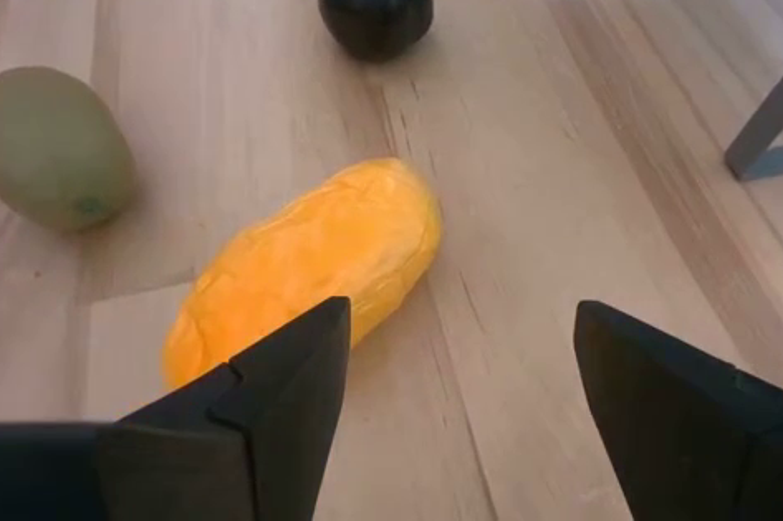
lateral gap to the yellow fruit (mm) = left: 46
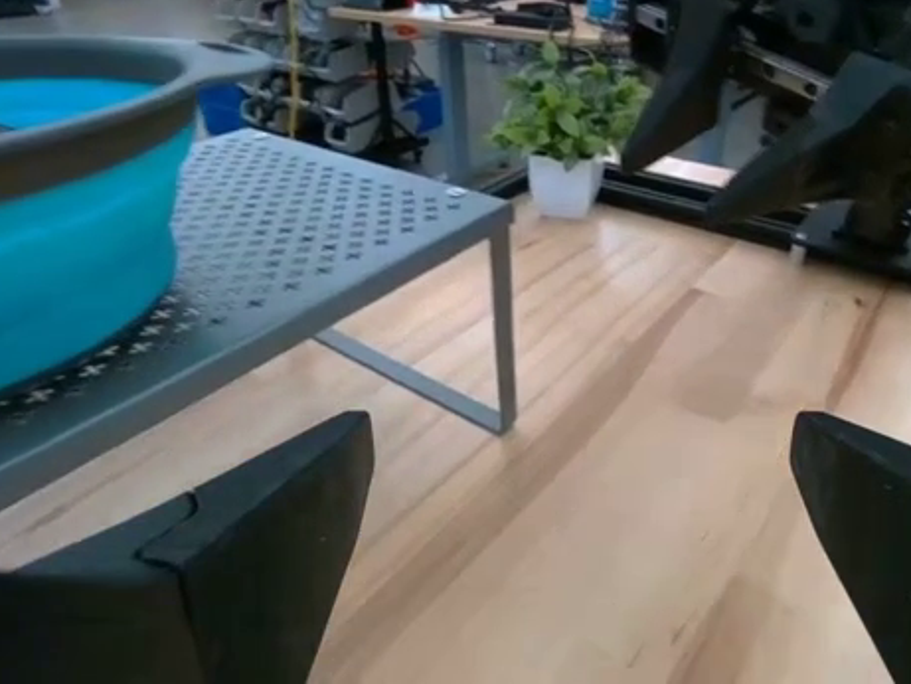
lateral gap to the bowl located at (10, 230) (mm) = left: 138
